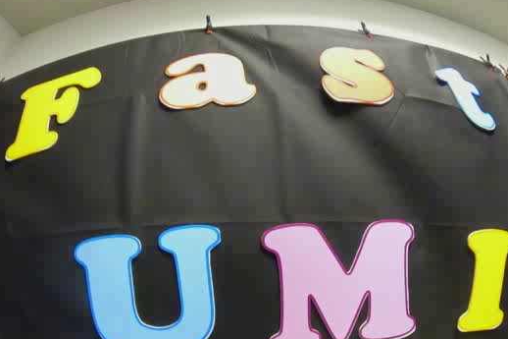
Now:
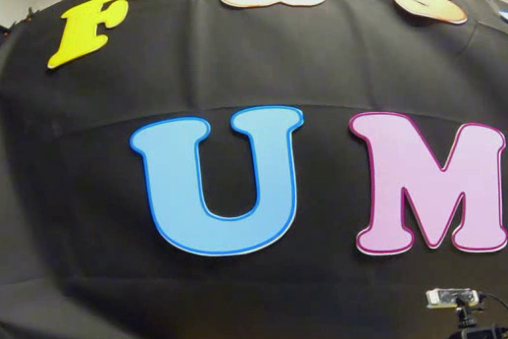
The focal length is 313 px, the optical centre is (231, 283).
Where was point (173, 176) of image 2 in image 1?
[110, 291]
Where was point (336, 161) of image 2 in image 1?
[251, 273]
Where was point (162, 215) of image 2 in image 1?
[102, 323]
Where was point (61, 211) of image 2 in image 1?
[16, 307]
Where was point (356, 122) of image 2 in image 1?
[267, 237]
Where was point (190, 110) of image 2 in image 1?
[125, 226]
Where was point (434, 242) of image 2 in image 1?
[341, 338]
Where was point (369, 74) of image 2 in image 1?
[284, 182]
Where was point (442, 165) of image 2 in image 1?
[348, 269]
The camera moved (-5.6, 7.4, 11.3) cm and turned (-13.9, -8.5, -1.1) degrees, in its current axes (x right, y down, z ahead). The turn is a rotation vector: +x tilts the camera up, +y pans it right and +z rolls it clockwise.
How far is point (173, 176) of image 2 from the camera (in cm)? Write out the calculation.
Same point in image 1: (110, 291)
Lens distortion: too large to triangulate
Estimated depth ≈ 57.4 cm
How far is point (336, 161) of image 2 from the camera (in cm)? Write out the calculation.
Same point in image 1: (251, 273)
Lens distortion: too large to triangulate
Estimated depth ≈ 51.9 cm
